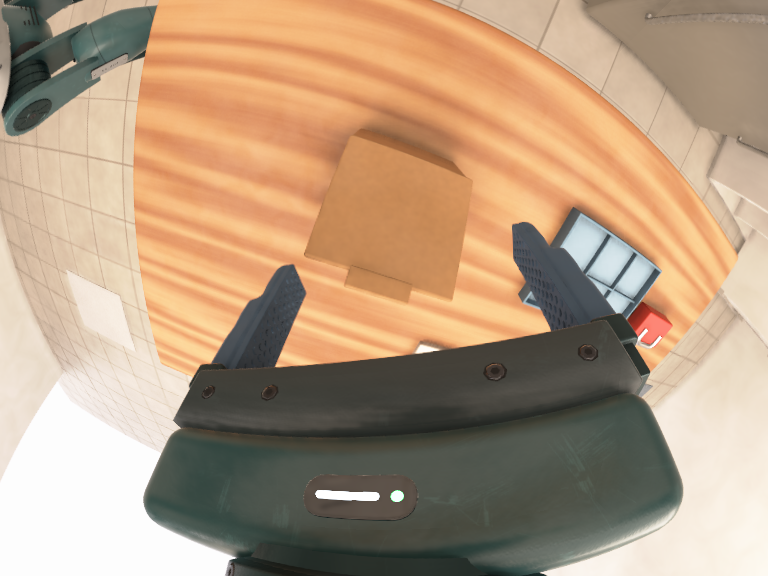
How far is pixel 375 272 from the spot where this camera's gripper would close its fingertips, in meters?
0.021

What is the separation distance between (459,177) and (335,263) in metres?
0.102

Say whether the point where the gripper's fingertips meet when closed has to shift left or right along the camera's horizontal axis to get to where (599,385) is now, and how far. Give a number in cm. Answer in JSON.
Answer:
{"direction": "right", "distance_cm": 3.2}

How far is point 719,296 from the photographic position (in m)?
1.260

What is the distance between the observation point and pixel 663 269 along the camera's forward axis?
305 millimetres

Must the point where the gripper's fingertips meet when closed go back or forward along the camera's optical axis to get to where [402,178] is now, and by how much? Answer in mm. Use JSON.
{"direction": "forward", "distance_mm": 31}

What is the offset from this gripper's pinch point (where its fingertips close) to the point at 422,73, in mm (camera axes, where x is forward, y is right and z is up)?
(61, 23, 165)

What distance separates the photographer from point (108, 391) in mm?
2185

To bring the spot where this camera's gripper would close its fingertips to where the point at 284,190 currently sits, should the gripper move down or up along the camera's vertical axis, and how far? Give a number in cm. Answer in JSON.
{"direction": "up", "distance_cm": 8.0}

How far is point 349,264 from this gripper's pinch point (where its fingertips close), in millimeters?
30

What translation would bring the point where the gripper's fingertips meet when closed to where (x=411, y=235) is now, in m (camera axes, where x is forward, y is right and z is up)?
(0.024, 0.007, 0.016)

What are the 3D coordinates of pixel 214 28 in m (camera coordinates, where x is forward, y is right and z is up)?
(0.179, -0.155, 0.237)

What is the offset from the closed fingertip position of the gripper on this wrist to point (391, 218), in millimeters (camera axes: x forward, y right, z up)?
(24, -5, 26)

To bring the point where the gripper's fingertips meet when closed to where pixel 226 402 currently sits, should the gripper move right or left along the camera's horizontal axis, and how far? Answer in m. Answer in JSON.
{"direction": "left", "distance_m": 0.048}

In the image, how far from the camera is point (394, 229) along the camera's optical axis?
17.4cm

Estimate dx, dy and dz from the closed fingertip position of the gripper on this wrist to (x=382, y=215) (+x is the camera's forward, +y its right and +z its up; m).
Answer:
(0.023, -0.010, 0.028)

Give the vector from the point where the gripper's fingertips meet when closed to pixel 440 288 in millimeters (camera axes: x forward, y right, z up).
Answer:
(22, 23, -14)

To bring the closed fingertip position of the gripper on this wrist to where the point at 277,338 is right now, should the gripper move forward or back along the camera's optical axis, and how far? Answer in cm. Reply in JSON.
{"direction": "back", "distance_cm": 2.4}

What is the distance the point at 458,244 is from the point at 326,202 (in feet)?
0.270

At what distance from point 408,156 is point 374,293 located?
0.306 feet
